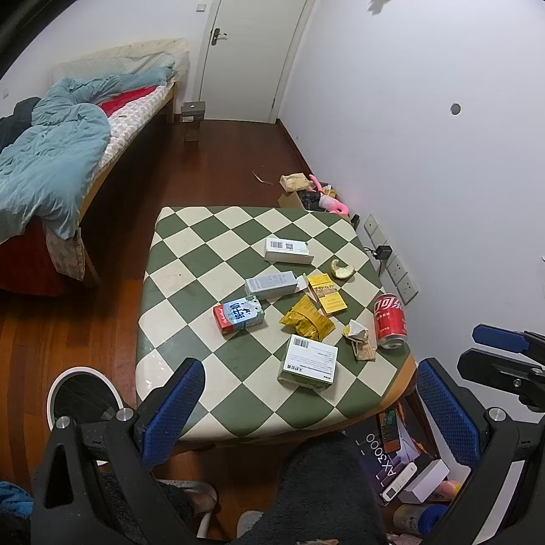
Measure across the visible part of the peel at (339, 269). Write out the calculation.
True span ≈ 6.2 cm
Opposite edges: (330, 265), (352, 276)
Apparent span = √((352 - 330)² + (276 - 265)²) = 25 px
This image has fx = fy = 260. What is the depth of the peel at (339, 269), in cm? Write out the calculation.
Distance = focal length × true span / apparent span = 260 × 6.2 / 25 = 64.5 cm
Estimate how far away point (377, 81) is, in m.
0.938
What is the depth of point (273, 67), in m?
1.867
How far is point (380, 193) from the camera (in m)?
1.059
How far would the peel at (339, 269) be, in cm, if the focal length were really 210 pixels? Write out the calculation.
Distance = focal length × true span / apparent span = 210 × 6.2 / 25 = 52.1 cm
